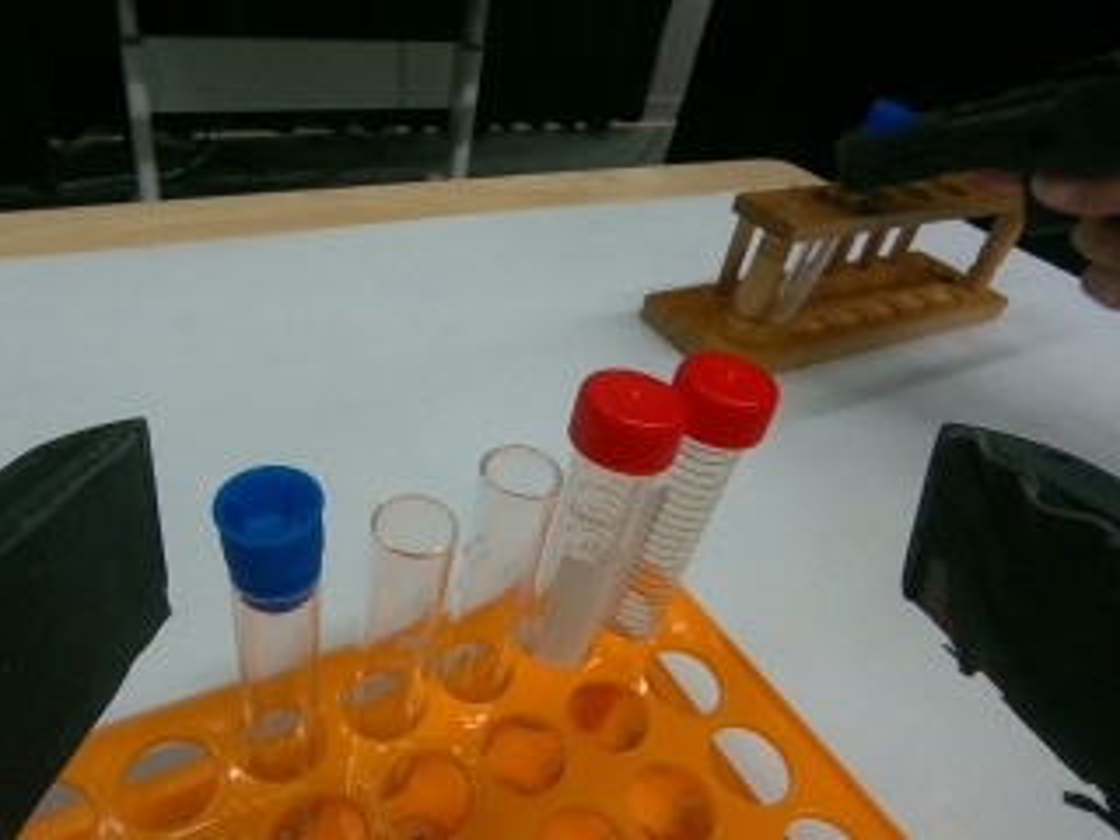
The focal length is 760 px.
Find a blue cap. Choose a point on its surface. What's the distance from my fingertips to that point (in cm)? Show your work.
Where the fingertips would meet: at (532, 465), depth ≈ 11.2 cm
Blue cap: at (267, 498), depth ≈ 11.6 cm
Forward = object depth − fingertip depth = 11.6 − 11.2 = 0.4 cm
Right of the fingertips ≈ -4.0 cm
Down from the fingertips ≈ 0.5 cm
Distance = √(forward² + right² + down²) = √(0.4² + (-4.0)² + 0.5²) = 4.1 cm
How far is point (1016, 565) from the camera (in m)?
0.072
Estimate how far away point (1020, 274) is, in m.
0.537
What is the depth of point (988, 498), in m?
0.075
